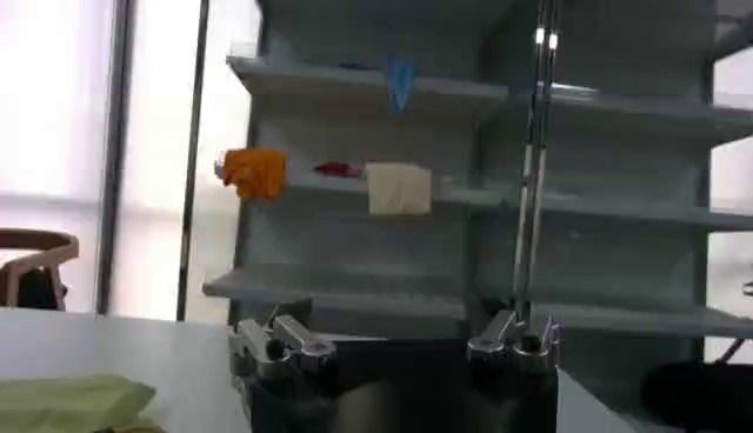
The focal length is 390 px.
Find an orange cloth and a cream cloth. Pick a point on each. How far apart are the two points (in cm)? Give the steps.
Orange cloth: pixel (254, 166), depth ≈ 115.4 cm
Cream cloth: pixel (398, 180), depth ≈ 118.9 cm
Gap in the image plane ≈ 42.8 cm
Depth gap = 118.9 - 115.4 = 3.5 cm
Distance = sqrt(gap in the image plane^2 + depth gap^2) = sqrt(42.8^2 + 3.5^2) = 42.9 cm
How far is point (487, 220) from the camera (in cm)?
144.0
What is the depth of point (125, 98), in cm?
175.2
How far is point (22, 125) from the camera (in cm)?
176.9
